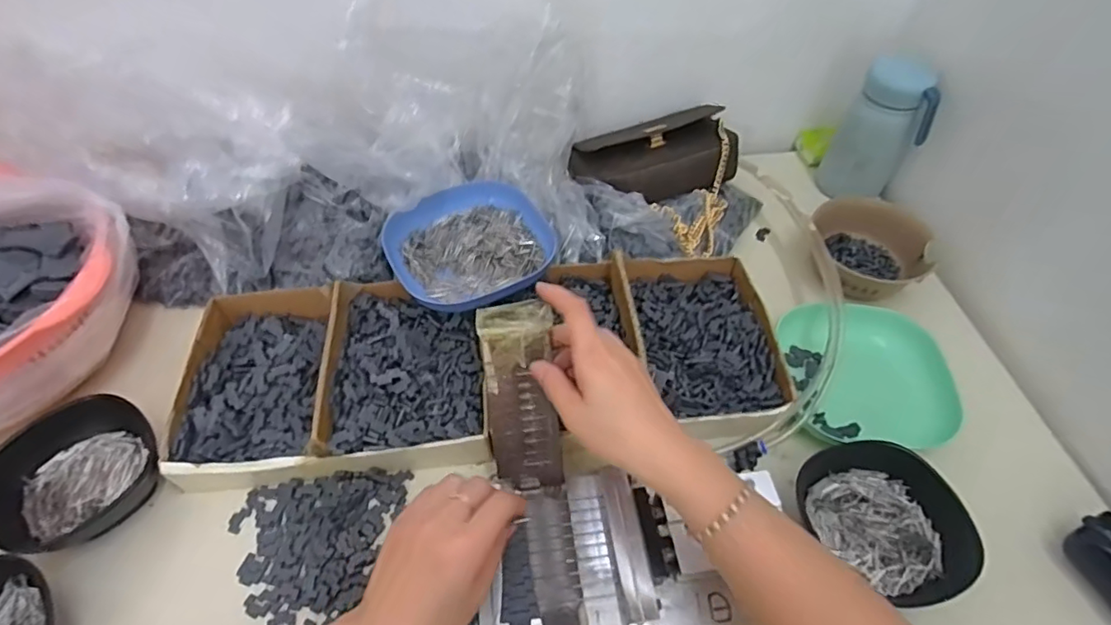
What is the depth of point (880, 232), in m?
0.526
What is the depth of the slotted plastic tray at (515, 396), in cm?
41.9
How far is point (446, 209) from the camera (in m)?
0.519
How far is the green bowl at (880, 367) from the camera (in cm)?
48.7
